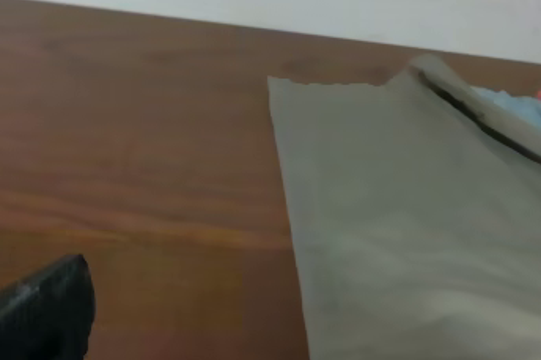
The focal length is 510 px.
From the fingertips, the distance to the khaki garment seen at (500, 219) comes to 28.4 centimetres.
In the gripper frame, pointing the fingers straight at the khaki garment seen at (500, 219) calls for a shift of 11.1 centimetres right and 14.5 centimetres down.
